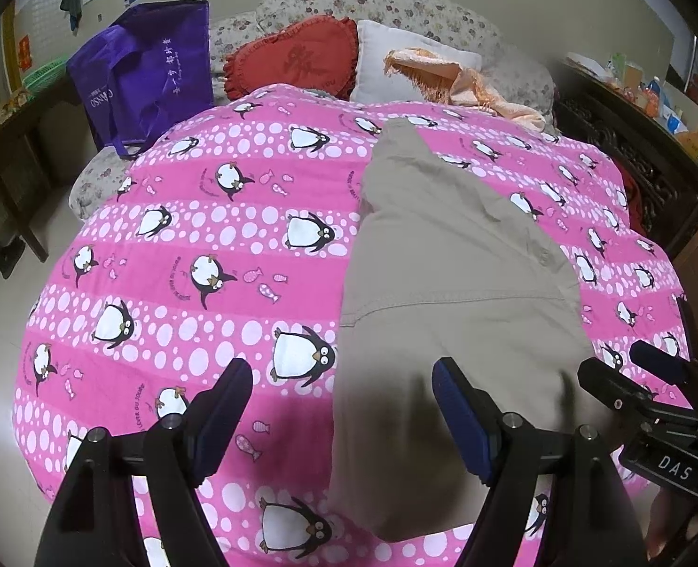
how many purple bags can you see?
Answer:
just one
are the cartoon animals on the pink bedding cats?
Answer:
no, they're penguins.
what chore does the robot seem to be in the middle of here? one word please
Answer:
folding
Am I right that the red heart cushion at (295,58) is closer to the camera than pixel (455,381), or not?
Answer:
nope
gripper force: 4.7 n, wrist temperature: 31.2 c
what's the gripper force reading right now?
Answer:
the gripper force reads 4.7 n.
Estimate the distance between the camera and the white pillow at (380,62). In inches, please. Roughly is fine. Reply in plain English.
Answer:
Somewhere near 24 inches.
